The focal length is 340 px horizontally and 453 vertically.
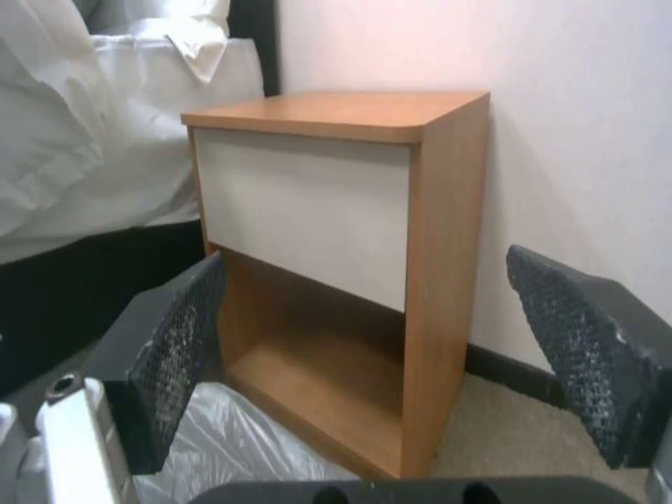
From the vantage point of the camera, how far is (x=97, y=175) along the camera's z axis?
49.9 centimetres

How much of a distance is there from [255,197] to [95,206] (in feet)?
0.788

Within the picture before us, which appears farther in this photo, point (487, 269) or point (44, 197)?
point (487, 269)

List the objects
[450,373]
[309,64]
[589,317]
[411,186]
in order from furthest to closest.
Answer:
[309,64] → [450,373] → [411,186] → [589,317]

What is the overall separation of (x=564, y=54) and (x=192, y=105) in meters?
0.621

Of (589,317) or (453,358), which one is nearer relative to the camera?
(589,317)

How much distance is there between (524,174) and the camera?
578 millimetres

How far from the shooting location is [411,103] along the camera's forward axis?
1.627ft

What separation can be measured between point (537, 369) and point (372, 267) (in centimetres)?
45.5

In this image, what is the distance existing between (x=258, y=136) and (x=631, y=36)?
0.520 metres

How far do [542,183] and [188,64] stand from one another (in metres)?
0.633

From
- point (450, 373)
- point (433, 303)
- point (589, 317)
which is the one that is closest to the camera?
point (589, 317)

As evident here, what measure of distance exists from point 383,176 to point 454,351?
0.357 metres

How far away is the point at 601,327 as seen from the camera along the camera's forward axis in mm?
82

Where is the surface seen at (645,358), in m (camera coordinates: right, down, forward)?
(0.066, 0.017, 0.072)

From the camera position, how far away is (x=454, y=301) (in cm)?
56.3

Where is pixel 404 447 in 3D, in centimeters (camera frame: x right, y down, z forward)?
(9.4, 20.6, 47.5)

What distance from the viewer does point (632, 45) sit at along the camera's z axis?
46.2 cm

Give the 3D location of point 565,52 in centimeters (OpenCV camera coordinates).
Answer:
(34.1, -22.5, 50.2)

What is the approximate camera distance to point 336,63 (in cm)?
71.9

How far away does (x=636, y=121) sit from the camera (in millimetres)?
481

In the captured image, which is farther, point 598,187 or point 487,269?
point 487,269

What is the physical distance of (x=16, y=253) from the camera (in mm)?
430
